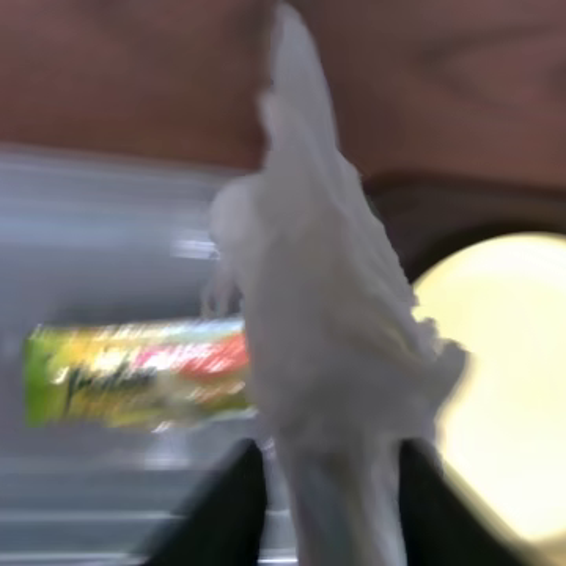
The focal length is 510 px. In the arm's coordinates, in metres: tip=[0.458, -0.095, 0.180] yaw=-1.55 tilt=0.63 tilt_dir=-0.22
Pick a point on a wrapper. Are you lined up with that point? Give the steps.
Wrapper: pixel (151, 376)
Spot straight below the gripper: (263, 396)
Error right in the image: about -0.056 m
Error up in the image: about 0.011 m
Image right, in the arm's axes = (cos(yaw), sin(yaw)) = (cos(-1.55), sin(-1.55)) = (0.021, -1.000)
Image up, in the arm's axes = (-sin(yaw), cos(yaw)) = (1.000, 0.021)
Move = error right * image right + error up * image up = -0.056 * (0.021, -1.000) + 0.011 * (1.000, 0.021) = (0.010, 0.056) m
New position = tip + move = (0.458, -0.095) + (0.010, 0.056) = (0.468, -0.039) m
Distance to move = sqrt(0.010^2 + 0.056^2) = 0.057 m
Lined up (within 0.02 m)? 0.057 >= 0.02, so no
